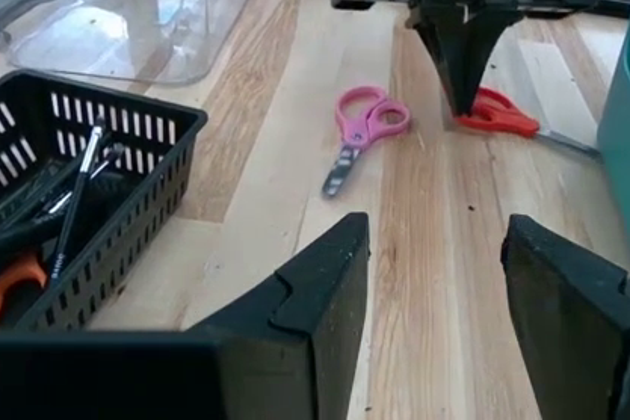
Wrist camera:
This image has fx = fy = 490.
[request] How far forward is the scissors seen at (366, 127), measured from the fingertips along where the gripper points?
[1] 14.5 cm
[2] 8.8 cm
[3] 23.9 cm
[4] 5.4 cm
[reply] 3
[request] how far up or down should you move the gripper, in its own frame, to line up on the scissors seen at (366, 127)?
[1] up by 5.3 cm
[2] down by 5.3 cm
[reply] 2
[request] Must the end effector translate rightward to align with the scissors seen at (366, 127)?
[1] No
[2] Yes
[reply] 1
